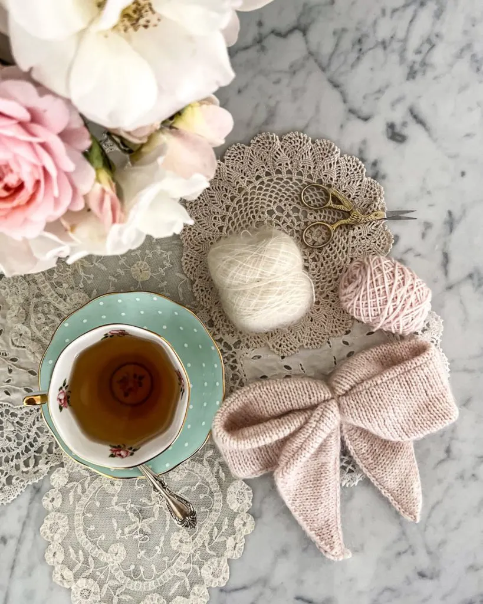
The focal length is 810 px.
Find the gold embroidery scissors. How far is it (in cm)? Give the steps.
Location: (348, 210)
Edge pixels: (305, 206), (415, 219)
Span in pixels = √((415 - 305)² + (219 - 206)²) = 111 px
Physical span ≈ 8.6 cm
Distance = focal length × physical span / span in pixels = 810 × 8.6 / 111 = 62.8 cm
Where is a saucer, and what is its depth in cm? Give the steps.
Location: (180, 341)
Edge pixels: (93, 301), (209, 433)
Span in pixels = √((209 - 93)² + (433 - 301)²) = 176 px
Physical span ≈ 13.7 cm
Distance = focal length × physical span / span in pixels = 810 × 13.7 / 176 = 63.1 cm
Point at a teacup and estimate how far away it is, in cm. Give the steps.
Location: (118, 395)
Edge pixels: (25, 403), (187, 380)
Span in pixels = √((187 - 25)² + (403 - 380)²) = 164 px
Physical span ≈ 12.3 cm
Distance = focal length × physical span / span in pixels = 810 × 12.3 / 164 = 60.8 cm
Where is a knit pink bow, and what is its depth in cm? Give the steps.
Location: (331, 413)
Edge pixels: (233, 472), (450, 392)
Span in pixels = √((450 - 233)² + (472 - 392)²) = 231 px
Physical span ≈ 17.6 cm
Distance = focal length × physical span / span in pixels = 810 × 17.6 / 231 = 61.7 cm
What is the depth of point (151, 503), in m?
0.639
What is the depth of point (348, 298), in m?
0.610
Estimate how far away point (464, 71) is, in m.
0.642
